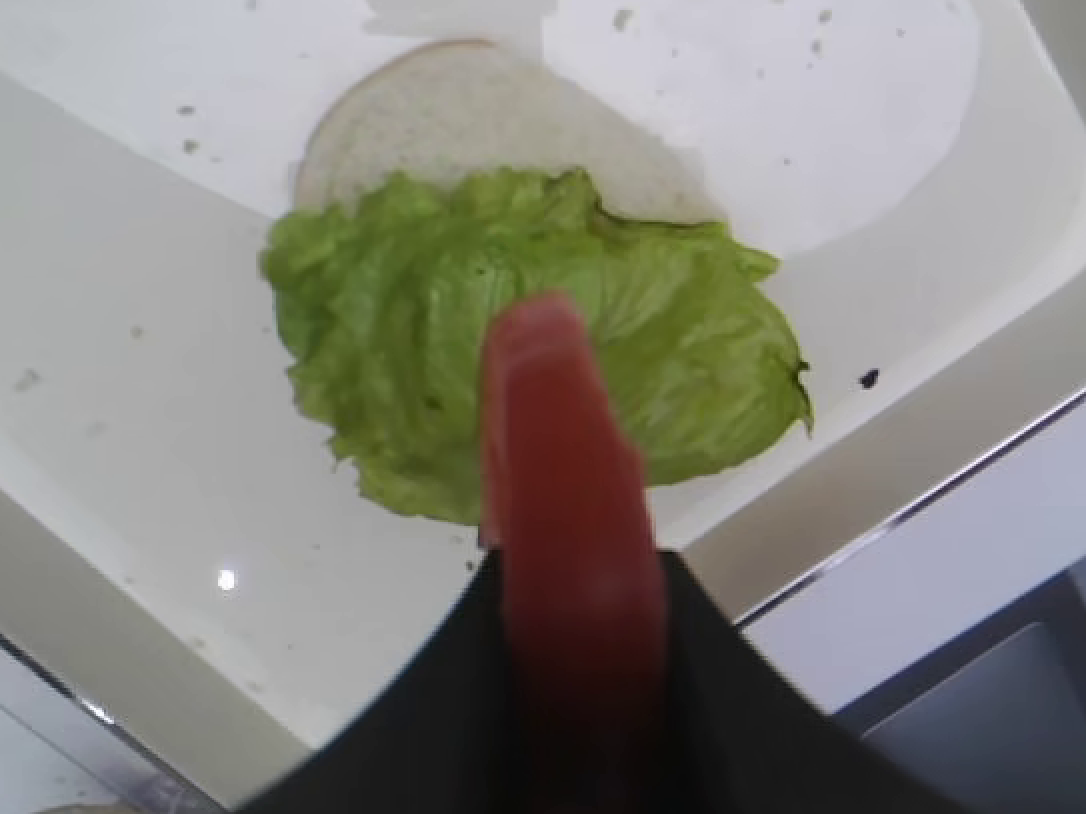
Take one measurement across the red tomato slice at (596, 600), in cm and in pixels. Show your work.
Physical size ≈ 1.6 cm
Edges: (502, 612), (664, 593)
Apparent size = √((664 − 502)² + (612 − 593)²) = 163 px
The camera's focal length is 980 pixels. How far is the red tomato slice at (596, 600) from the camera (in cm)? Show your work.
Distance from the camera = focal length × physical size / apparent size = 980 × 1.6 / 163 = 9.6 cm
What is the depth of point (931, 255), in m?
0.214
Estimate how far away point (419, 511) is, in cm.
19.6
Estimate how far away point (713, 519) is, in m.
0.236
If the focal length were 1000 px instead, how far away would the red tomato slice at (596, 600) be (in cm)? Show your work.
Distance from the camera = focal length × physical size / apparent size = 1000 × 1.6 / 163 = 9.8 cm
